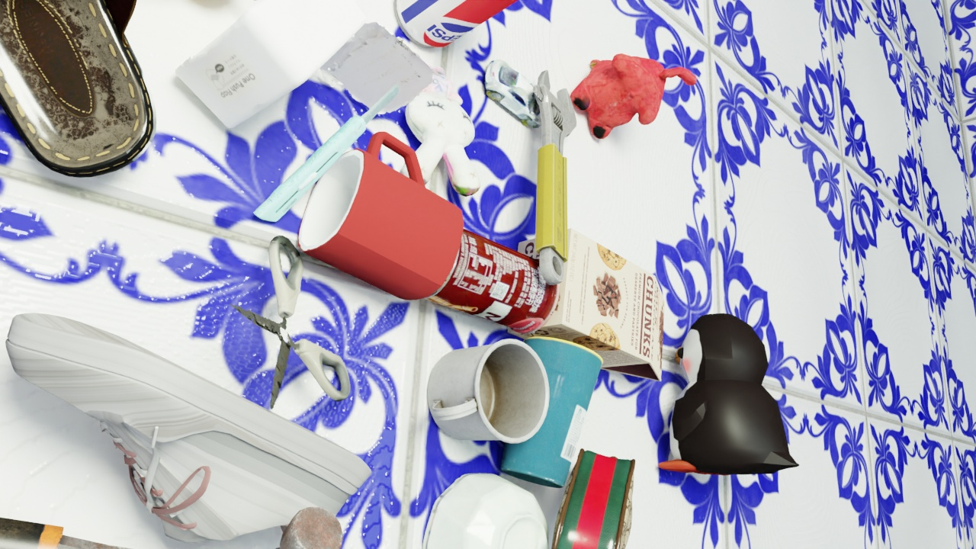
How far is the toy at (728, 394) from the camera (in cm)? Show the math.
Edges: (725, 313), (725, 474)
Actual size ≈ 18.5 cm
Size in the image = 474 - 313 = 161 px
Focal length ≈ 700 px
Distance from the camera = focal length * actual size / size in the image = 700 * 18.5 / 161 = 80.4 cm
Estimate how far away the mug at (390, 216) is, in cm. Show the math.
Edges: (314, 187), (458, 254)
Actual size ≈ 12.4 cm
Size in the image = sqrt((458 - 314)^2 + (254 - 187)^2) = 159 px
Distance from the camera = focal length * actual size / size in the image = 700 * 12.4 / 159 = 54.6 cm
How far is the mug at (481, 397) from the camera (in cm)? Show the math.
Edges: (426, 392), (549, 392)
Actual size ≈ 10.2 cm
Size in the image = 549 - 426 = 123 px
Distance from the camera = focal length * actual size / size in the image = 700 * 10.2 / 123 = 58.0 cm
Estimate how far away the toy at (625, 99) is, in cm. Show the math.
Edges: (576, 108), (691, 71)
Actual size ≈ 13.7 cm
Size in the image = sqrt((691 - 576)^2 + (108 - 71)^2) = 121 px
Distance from the camera = focal length * actual size / size in the image = 700 * 13.7 / 121 = 79.3 cm
